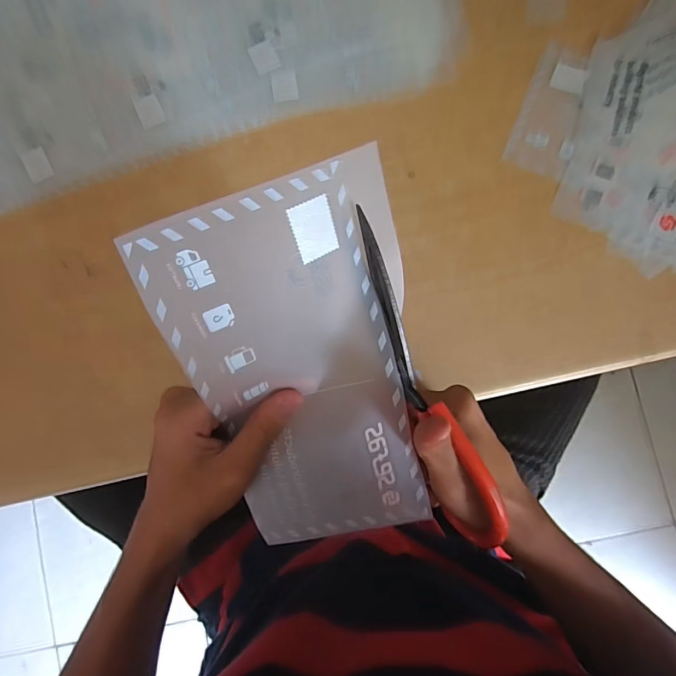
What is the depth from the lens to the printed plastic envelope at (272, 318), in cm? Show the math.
Edge pixels: (254, 186), (379, 529)
True span parallel to the image plane ≈ 19.8 cm
Span in the image = √((379 − 254)² + (529 − 186)²) = 365 px
Focal length ≈ 410 px
Distance from the camera = focal length × true span ÷ span in the image = 410 × 19.8 ÷ 365 = 22.2 cm
